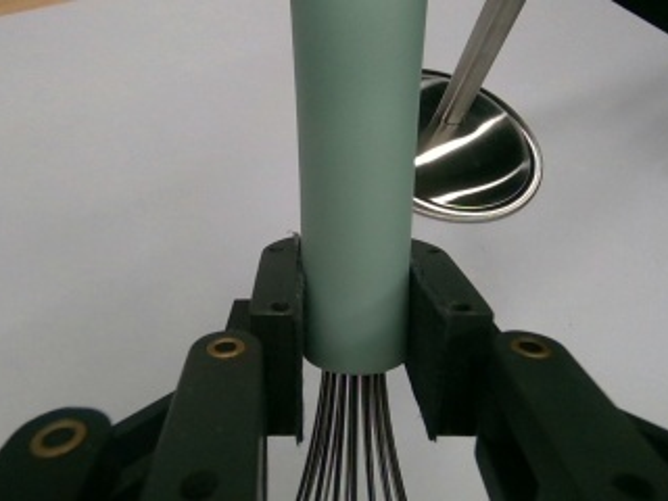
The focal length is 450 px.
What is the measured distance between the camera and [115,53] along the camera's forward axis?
31.0 cm

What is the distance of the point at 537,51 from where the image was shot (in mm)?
407

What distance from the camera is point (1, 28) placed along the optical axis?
11.94 inches

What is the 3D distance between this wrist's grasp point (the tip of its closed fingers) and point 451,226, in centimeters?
18.0

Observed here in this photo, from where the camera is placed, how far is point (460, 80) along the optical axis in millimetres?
287

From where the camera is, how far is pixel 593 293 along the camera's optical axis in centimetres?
27.0

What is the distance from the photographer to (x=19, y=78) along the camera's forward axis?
0.280 metres

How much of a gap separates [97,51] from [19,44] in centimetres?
5.2

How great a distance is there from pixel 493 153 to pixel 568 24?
0.230 m

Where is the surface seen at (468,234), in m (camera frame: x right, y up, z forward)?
(0.080, 0.009, 0.277)

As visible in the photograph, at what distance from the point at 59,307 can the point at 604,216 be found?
326 millimetres

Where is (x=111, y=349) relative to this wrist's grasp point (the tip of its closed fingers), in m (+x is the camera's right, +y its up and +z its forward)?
(-0.104, -0.039, 0.087)

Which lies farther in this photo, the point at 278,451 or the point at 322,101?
the point at 278,451

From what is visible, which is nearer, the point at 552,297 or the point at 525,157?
the point at 552,297

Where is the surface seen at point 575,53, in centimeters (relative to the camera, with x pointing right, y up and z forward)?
(21.4, 17.6, 41.6)

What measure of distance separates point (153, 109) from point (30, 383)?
182 mm

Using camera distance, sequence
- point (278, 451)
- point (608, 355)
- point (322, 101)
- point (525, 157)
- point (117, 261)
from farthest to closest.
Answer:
point (525, 157), point (608, 355), point (117, 261), point (278, 451), point (322, 101)

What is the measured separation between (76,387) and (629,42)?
532mm

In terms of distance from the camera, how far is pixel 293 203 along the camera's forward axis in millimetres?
265

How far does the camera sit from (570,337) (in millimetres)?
251

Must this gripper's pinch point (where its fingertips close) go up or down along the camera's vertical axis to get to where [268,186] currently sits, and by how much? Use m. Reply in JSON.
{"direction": "up", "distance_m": 0.045}

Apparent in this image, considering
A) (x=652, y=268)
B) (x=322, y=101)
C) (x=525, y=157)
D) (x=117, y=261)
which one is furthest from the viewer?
(x=525, y=157)

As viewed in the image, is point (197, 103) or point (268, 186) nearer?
point (268, 186)

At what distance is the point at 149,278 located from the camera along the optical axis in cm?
22.2

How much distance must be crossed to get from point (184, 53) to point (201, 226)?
157mm

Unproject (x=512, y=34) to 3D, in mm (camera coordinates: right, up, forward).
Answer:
(159, 194, 416)

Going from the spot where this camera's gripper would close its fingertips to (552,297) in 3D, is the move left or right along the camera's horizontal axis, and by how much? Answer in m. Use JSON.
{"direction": "right", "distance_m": 0.120}
